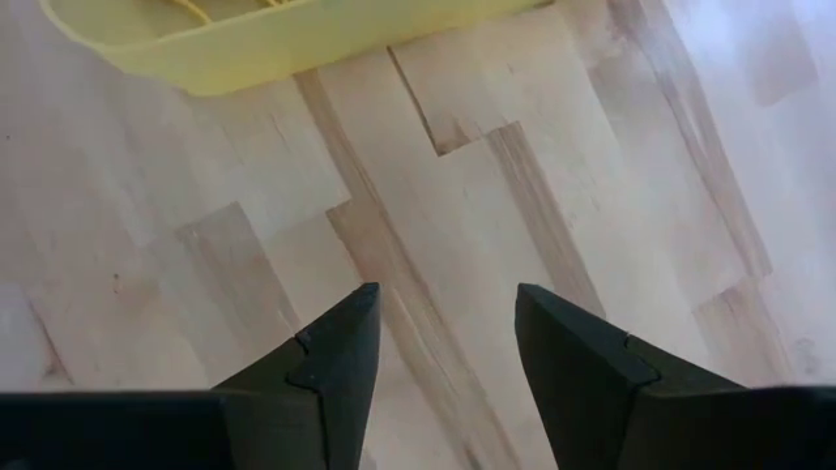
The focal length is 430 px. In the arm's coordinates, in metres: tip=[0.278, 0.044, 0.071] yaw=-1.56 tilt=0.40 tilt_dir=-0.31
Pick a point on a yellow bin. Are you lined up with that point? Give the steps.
Yellow bin: pixel (259, 39)
Spot straight below the gripper: (414, 278)
Offset right in the picture ≈ -0.057 m
Offset up in the picture ≈ 0.082 m
Picture right, in the arm's axes = (cos(yaw), sin(yaw)) = (cos(-1.56), sin(-1.56)) = (0.011, -1.000)
Picture up, in the arm's axes = (-sin(yaw), cos(yaw)) = (1.000, 0.011)
Move = offset right × picture right + offset up × picture up = -0.057 × (0.011, -1.000) + 0.082 × (1.000, 0.011) = (0.081, 0.058) m
Target = tip + move = (0.278, 0.044) + (0.081, 0.058) = (0.359, 0.102) m
Length of the move = √(0.081² + 0.058²) = 0.100 m
Lined up (within 0.02 m)? 0.100 ≥ 0.02, so no
